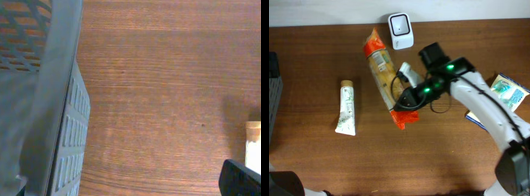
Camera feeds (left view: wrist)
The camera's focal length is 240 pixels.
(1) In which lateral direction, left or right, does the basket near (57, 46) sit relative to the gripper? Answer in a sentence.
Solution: Relative to my fingers, the basket near (57, 46) is on my left.
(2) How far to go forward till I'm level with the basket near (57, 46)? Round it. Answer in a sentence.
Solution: Depth-wise, along the approach, the basket near (57, 46) lies in front of the fingers by 2 inches.
